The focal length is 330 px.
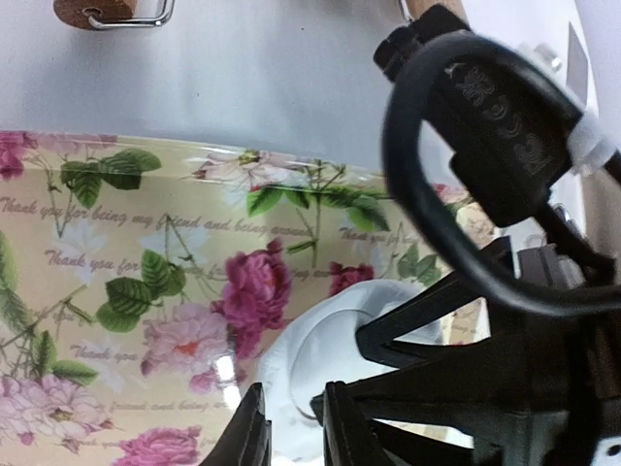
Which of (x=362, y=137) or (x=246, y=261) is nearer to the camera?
(x=246, y=261)

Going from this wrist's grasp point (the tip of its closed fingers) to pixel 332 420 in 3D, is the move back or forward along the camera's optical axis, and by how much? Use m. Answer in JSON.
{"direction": "back", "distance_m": 0.020}

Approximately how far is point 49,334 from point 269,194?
101mm

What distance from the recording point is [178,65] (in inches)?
4.24

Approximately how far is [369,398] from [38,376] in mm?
121

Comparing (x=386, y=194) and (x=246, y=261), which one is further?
(x=386, y=194)

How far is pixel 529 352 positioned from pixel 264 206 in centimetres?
10.1

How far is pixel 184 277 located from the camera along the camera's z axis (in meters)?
0.114

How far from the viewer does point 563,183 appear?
0.258 meters

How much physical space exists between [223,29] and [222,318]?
114 mm

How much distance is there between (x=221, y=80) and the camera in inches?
4.56

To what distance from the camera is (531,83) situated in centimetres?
5.0

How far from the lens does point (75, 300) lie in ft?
0.316

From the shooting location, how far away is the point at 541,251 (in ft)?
0.297

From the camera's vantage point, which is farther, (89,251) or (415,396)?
(89,251)

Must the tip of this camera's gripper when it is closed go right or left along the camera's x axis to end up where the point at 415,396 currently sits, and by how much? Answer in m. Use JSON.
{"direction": "right", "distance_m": 0.029}

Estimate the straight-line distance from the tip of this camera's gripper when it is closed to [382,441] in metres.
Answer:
0.036

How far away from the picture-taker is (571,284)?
0.230ft

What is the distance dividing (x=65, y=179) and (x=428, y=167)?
16.6 cm

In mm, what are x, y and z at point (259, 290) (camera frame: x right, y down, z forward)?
(-17, 25, 127)

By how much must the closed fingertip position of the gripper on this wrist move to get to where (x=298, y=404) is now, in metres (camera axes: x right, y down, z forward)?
(-0.002, 0.027, 0.039)

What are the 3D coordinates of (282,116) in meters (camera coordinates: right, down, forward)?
(-0.008, -0.045, 0.128)

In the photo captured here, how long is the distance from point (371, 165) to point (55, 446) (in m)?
0.192

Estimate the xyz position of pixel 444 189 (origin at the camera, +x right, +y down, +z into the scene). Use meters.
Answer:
(0.069, -0.018, 0.149)

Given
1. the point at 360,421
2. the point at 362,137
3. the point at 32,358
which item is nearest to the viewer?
the point at 360,421

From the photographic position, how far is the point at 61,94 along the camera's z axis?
3.54 inches

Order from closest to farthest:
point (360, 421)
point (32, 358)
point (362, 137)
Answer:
point (360, 421) → point (32, 358) → point (362, 137)
